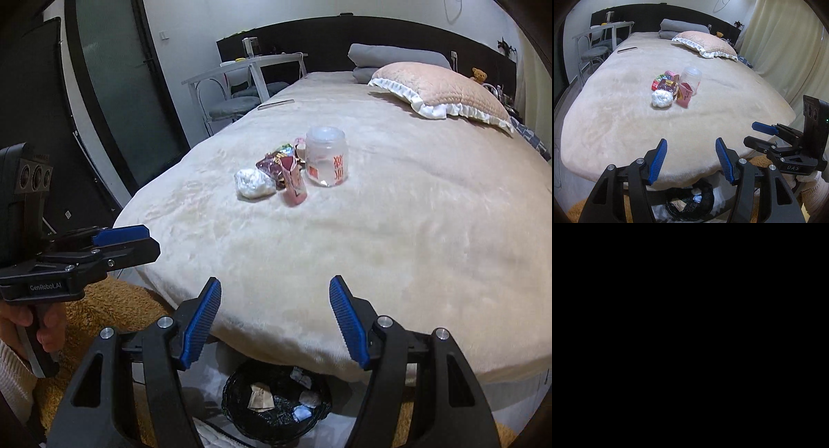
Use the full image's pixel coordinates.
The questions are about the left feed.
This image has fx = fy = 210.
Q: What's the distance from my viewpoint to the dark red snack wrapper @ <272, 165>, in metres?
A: ~0.332 m
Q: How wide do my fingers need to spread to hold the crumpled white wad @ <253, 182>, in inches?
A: ~2.4 in
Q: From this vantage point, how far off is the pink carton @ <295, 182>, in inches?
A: ~10.9 in
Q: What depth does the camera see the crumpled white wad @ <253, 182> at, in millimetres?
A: ~303 mm
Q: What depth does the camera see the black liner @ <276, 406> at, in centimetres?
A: ~43.8 cm
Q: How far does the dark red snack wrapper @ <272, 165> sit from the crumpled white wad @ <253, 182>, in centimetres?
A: ~5.3 cm
